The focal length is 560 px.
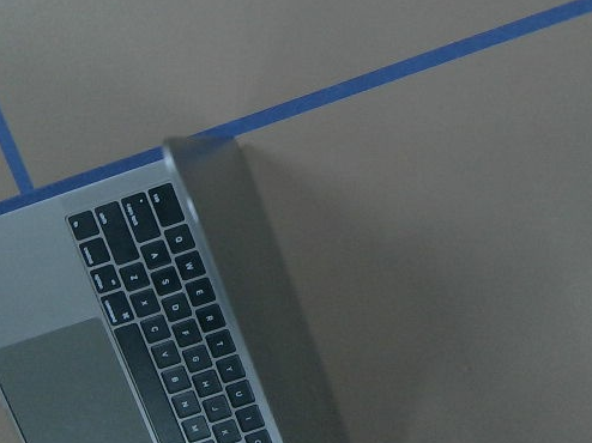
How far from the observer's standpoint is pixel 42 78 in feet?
1.214

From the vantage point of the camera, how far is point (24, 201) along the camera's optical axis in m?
0.385

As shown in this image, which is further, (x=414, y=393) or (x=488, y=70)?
(x=414, y=393)

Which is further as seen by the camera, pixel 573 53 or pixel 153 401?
pixel 153 401

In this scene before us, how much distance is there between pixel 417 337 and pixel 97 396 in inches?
8.94

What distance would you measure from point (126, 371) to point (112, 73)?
0.665 feet

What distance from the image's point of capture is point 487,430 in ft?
1.290

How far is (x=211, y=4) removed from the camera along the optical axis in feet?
1.165

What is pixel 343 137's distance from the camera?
36.5cm

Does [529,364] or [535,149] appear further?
[529,364]

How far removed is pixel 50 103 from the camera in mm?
372

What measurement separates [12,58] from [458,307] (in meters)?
0.340

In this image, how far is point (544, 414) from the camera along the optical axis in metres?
0.389

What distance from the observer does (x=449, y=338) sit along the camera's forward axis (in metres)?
0.384

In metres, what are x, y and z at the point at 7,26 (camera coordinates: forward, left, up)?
(0.366, 0.187, 0.127)

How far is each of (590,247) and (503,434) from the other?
0.145 m

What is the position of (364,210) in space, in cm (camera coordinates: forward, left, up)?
(37.2, -4.6, 0.8)

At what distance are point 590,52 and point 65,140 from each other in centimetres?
34.8

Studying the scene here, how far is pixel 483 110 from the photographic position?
0.356 meters

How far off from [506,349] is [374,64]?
0.704 feet

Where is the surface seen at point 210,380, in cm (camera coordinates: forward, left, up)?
(39.2, 5.9, -11.0)
